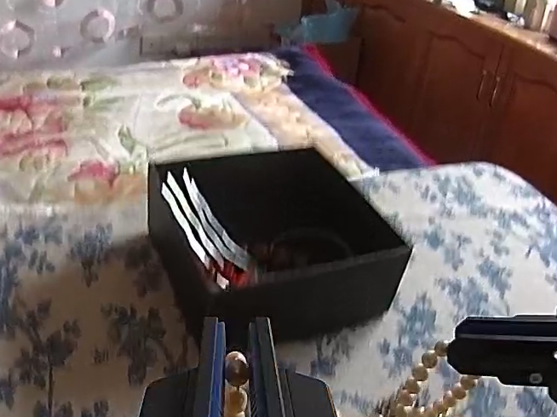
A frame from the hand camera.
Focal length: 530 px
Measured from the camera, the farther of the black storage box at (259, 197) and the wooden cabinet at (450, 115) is the wooden cabinet.
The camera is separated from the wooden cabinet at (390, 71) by 73.1 inches.
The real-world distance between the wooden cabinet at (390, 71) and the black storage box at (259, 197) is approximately 65.2 inches.
